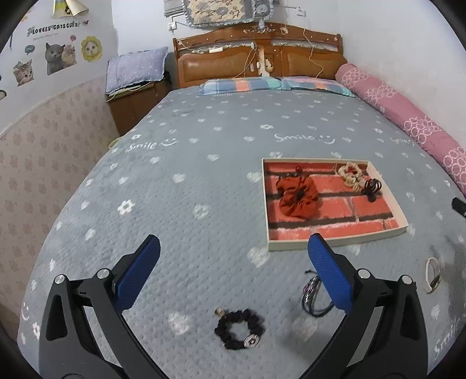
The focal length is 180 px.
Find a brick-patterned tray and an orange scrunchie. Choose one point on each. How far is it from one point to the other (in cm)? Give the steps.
Brick-patterned tray: at (345, 219), depth ≈ 32.8 cm
Orange scrunchie: at (300, 196), depth ≈ 34.7 cm
Offset in the image plane ≈ 11.7 cm
Depth offset = 34.7 - 32.8 = 1.9 cm
Total distance = √(offset in the image plane² + depth offset²) = √(11.7² + 1.9²) = 11.9 cm
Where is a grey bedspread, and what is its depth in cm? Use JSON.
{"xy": [182, 179], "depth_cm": 47.2}
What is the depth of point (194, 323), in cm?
20.8
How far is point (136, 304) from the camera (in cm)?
22.2
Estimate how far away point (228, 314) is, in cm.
21.1
